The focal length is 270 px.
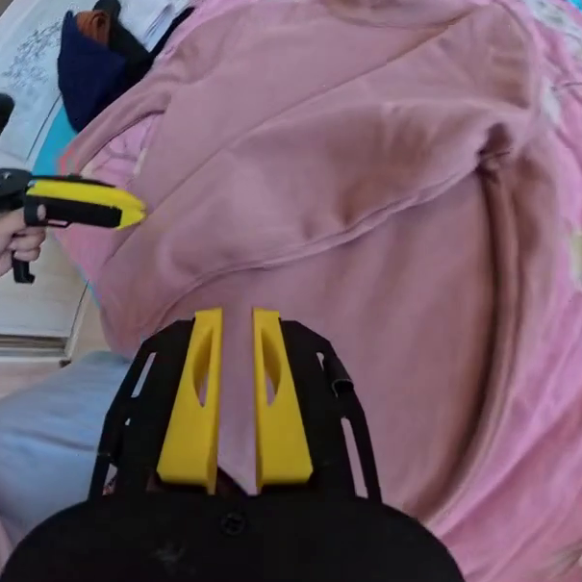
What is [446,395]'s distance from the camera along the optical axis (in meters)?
0.140

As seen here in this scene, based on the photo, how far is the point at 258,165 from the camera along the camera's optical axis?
0.211 m

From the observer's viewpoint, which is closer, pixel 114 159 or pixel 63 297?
pixel 114 159

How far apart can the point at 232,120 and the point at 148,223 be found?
0.467ft

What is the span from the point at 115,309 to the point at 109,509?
11.61 inches

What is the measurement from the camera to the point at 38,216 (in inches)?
6.20

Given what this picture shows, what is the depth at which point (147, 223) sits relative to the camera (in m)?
0.252

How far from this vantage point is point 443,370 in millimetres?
144

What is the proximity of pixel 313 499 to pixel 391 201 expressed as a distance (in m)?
0.175

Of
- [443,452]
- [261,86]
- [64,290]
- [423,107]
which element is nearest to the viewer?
[443,452]

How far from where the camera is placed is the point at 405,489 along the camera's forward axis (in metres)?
0.135

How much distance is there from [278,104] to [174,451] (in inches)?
11.75

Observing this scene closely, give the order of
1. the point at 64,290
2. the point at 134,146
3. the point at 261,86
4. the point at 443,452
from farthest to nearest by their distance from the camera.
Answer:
the point at 64,290
the point at 134,146
the point at 261,86
the point at 443,452

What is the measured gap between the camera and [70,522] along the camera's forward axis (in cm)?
2.9

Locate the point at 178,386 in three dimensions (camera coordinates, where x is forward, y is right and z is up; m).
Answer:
(0.073, -0.033, -0.029)

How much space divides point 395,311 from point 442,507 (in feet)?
0.428

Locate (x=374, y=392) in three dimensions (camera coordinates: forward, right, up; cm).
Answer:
(15.8, 5.4, -6.1)

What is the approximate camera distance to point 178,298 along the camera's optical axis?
22.9 cm

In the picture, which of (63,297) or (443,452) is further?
(63,297)

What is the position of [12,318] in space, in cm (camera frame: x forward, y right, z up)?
(84.4, -134.9, -11.2)

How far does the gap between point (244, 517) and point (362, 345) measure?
0.137 m

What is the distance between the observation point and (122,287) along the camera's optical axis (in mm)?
264

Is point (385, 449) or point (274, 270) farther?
point (274, 270)
